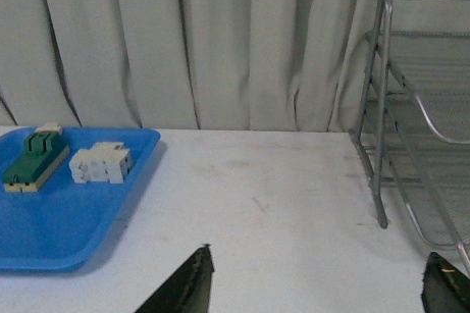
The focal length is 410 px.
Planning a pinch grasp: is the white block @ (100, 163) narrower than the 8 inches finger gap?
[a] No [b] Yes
b
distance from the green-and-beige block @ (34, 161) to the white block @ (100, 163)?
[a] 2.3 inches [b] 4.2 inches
b
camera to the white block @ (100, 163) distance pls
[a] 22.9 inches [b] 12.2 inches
a
